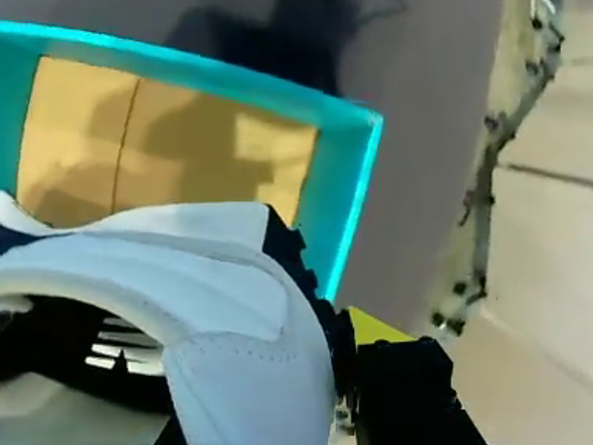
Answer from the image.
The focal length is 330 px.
When the shoebox at (355, 179) and the point at (405, 80) are compared by camera distance, the farther is the point at (405, 80).
Measured from the camera, the point at (133, 160) is 0.321 m away.
A string stretched from the shoebox at (355, 179) to the point at (282, 99) would measure 0.087 m.
Measured from the camera, the point at (128, 187) is 0.328 m away.
The estimated depth of the point at (544, 202) from the camera is 0.968 m.
Between the point at (527, 213) and the point at (405, 80), the distance is 1.066 m.
The estimated depth of the point at (282, 99) from the camera is 0.248 m.
